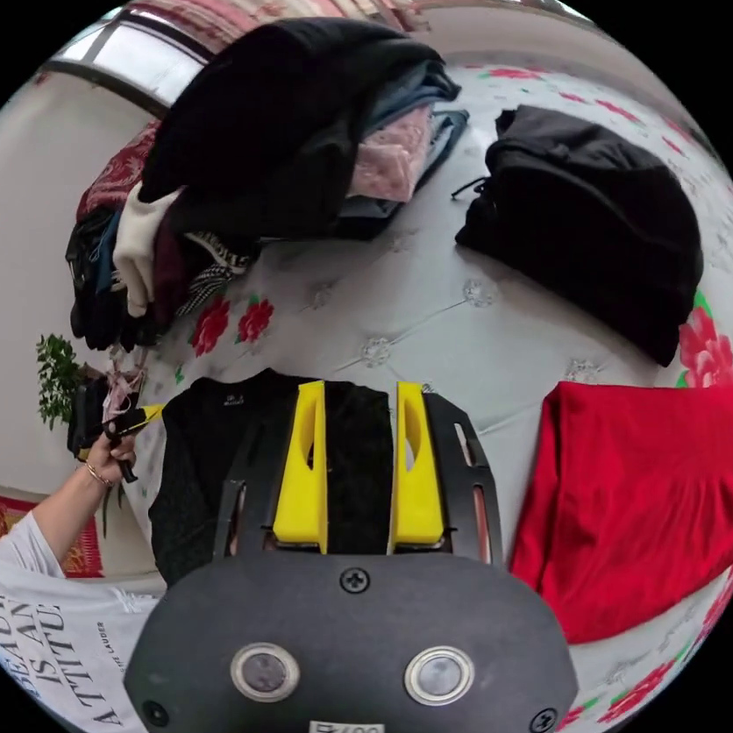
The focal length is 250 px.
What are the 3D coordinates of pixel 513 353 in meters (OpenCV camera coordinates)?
(0.125, -0.013, 0.191)

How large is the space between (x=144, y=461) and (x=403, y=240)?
749 mm

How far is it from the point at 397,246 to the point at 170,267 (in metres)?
0.386

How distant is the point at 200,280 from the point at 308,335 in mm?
310

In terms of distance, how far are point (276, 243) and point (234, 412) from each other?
1.041 feet

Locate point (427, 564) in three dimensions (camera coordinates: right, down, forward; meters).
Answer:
(0.015, 0.043, 0.043)

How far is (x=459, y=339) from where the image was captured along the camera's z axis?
21.6cm

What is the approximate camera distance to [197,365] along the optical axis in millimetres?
412

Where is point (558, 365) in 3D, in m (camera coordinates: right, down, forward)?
(0.160, -0.005, 0.171)

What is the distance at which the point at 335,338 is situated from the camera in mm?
278

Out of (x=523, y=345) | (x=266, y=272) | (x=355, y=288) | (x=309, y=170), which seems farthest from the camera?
(x=266, y=272)

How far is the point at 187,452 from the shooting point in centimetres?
33.4

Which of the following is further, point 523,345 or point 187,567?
point 187,567

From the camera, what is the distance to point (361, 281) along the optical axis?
0.289m

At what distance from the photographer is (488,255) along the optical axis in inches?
8.92

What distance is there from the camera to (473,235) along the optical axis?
21.8 centimetres

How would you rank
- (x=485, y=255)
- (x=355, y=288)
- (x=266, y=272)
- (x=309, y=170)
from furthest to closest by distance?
1. (x=266, y=272)
2. (x=355, y=288)
3. (x=485, y=255)
4. (x=309, y=170)

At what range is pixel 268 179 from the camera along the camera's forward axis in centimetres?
15.5

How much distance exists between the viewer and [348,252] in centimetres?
31.7

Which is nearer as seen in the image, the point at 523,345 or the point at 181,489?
the point at 523,345

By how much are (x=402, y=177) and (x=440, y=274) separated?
103mm

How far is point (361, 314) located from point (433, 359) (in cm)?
9.8

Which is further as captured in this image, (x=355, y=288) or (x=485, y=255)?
(x=355, y=288)
